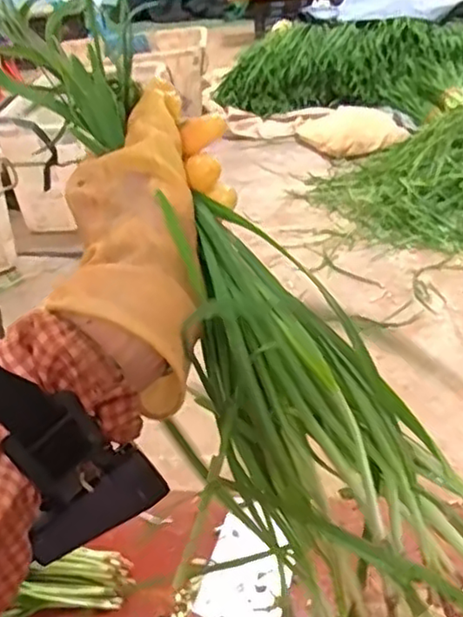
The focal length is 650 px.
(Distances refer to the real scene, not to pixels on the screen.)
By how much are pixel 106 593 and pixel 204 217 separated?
1.486 feet

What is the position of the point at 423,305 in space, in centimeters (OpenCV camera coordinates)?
(49.5, 0.2, 180.9)

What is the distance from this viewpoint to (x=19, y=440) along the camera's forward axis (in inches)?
9.70

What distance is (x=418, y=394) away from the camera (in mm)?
1524

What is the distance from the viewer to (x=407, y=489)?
0.292m

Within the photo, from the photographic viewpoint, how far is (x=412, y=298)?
1831mm

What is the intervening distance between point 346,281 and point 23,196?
1.074m

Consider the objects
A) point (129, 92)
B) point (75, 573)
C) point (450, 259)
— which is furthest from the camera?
point (450, 259)

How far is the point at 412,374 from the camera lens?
1552 millimetres

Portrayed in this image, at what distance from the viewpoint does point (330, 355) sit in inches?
11.39

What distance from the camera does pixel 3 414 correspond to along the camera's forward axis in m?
0.253

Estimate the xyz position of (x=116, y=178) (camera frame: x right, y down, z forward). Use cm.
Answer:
(-5.3, -5.8, 30.3)

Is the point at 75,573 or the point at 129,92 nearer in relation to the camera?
the point at 129,92

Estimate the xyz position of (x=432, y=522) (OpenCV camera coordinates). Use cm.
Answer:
(9.9, 10.7, 32.6)

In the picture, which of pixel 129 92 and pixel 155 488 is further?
pixel 129 92

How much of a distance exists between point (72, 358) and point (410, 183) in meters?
2.149

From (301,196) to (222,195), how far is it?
83.40 inches

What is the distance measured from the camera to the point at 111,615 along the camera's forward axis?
599mm

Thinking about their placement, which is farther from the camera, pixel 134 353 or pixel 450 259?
pixel 450 259

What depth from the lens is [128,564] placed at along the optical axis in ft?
2.086

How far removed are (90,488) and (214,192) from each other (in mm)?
147

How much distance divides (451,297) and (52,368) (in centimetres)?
170.9

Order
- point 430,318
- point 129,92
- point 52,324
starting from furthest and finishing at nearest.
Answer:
point 430,318
point 129,92
point 52,324
